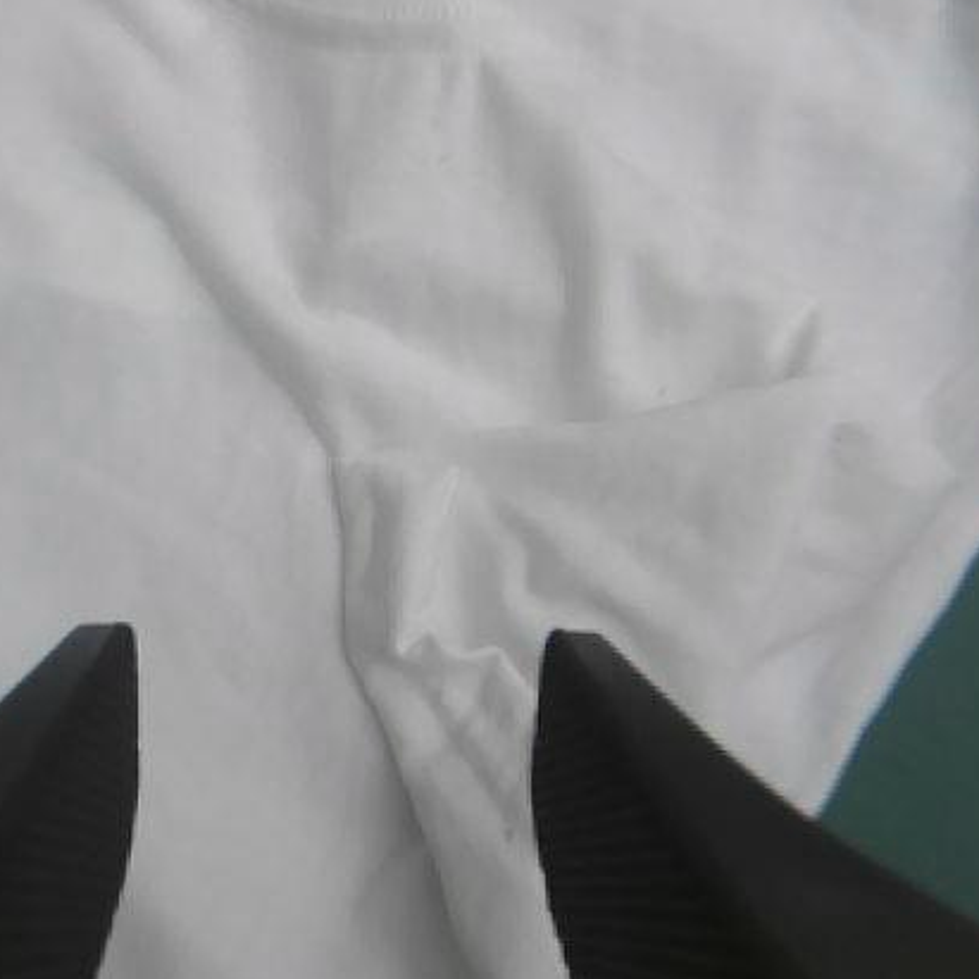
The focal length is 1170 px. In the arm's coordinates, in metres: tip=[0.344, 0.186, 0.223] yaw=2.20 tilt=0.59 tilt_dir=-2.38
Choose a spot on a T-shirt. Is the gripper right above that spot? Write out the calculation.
T-shirt: at (282, 270)
Going straight down, the gripper lands at: (380, 686)
Offset right in the image ≈ -0.023 m
Offset up in the image ≈ 0.092 m
Image right, in the arm's axes = (cos(yaw), sin(yaw)) = (cos(2.20), sin(2.20)) = (-0.589, 0.808)
Image up, in the arm's axes = (-sin(yaw), cos(yaw)) = (-0.808, -0.589)
Move = offset right × image right + offset up × image up = -0.023 × (-0.589, 0.808) + 0.092 × (-0.808, -0.589) = (-0.061, -0.073) m
Target = tip + move = (0.344, 0.186) + (-0.061, -0.073) = (0.283, 0.113) m
Length of the move = √((-0.061)² + (-0.073)²) = 0.095 m
Lined up (within 0.02 m)? 0.095 ≥ 0.02, so no
